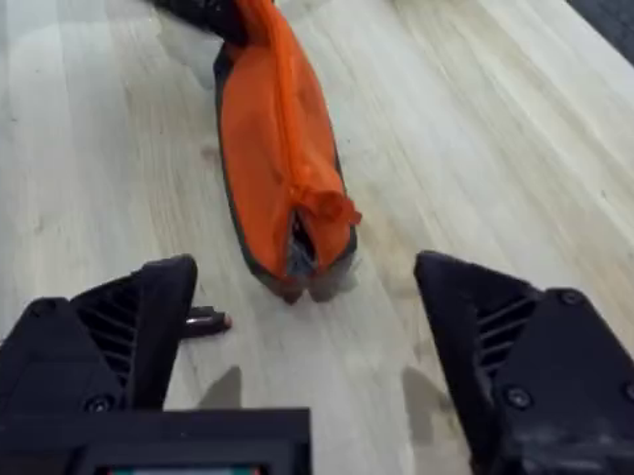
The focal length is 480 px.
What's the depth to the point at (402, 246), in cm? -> 34.2
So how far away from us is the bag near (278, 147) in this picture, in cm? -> 27.8
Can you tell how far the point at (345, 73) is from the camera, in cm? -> 43.2
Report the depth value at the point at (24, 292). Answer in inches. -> 12.1
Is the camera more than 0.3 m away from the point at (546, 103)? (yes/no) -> Yes.
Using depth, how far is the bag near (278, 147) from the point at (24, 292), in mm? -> 191
